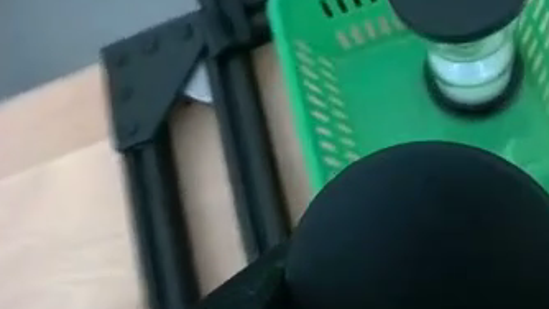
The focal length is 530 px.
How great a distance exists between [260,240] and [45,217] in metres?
0.14

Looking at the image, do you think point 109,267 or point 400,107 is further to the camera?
point 109,267

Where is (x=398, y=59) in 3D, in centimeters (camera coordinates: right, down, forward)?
(5.9, -4.5, 24.8)

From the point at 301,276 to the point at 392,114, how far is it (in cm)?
17.4

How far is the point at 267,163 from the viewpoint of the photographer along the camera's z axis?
0.25 m

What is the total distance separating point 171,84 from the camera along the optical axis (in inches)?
10.87

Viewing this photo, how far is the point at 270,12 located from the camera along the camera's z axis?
0.729ft

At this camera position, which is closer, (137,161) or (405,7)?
(405,7)

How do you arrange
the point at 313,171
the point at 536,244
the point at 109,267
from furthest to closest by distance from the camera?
the point at 109,267 → the point at 313,171 → the point at 536,244

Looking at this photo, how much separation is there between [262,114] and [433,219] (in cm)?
19.4

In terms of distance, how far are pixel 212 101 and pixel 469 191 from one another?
20.5 centimetres

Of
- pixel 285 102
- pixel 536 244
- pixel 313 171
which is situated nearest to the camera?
pixel 536 244

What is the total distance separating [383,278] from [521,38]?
189 millimetres

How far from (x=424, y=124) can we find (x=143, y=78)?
5.63 inches

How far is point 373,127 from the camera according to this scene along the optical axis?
24.5cm

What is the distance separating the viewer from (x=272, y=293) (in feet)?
0.26

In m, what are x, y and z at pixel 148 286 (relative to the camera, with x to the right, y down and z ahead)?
(-0.057, 0.062, 0.262)

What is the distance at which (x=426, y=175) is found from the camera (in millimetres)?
77

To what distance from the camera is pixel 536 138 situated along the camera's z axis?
218mm

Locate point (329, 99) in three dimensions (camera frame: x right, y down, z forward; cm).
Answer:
(2.5, -2.5, 24.1)

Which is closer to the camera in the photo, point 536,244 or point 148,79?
point 536,244

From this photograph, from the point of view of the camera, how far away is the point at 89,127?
0.32m

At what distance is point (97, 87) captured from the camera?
325mm
